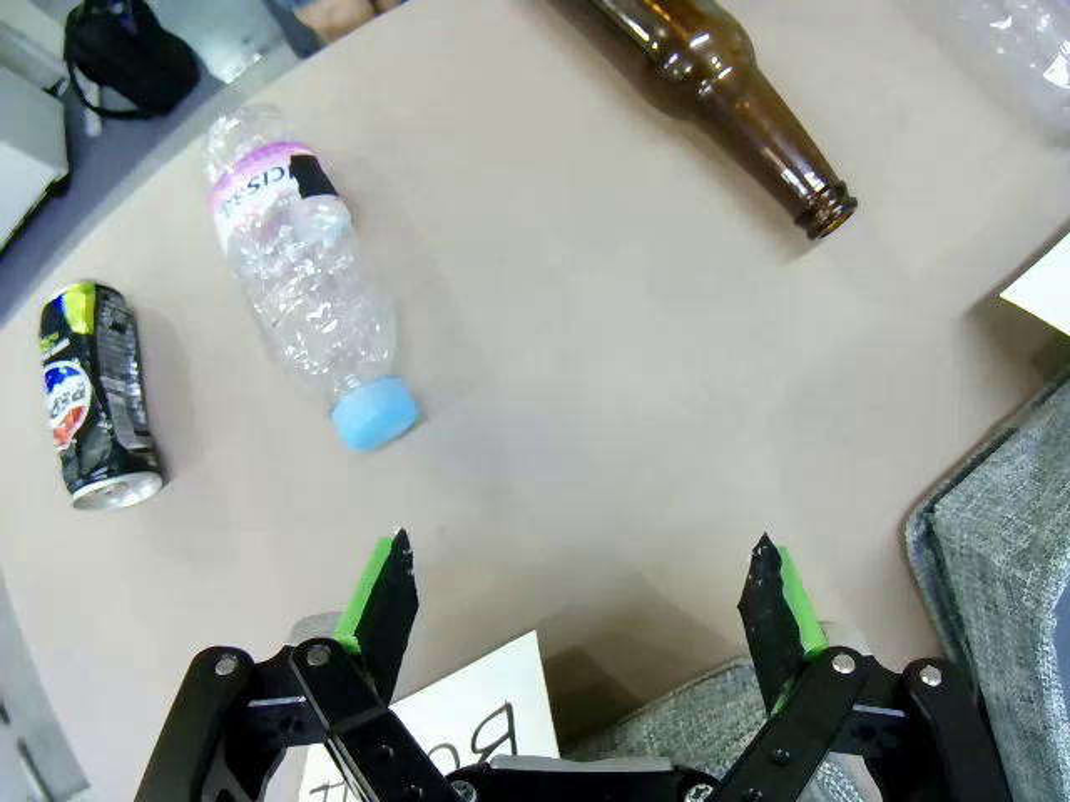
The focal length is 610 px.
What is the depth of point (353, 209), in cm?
27.0
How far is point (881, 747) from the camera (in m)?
0.09
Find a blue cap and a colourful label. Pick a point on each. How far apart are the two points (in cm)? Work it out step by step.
Blue cap: at (375, 413), depth ≈ 22.2 cm
Colourful label: at (67, 401), depth ≈ 23.6 cm
Gap across the image ≈ 17.0 cm
Depth gap = 23.6 - 22.2 = 1.4 cm
Straight-line distance = √(gap across the image² + depth gap²) = √(17.0² + 1.4²) = 17.1 cm
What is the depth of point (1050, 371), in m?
0.21
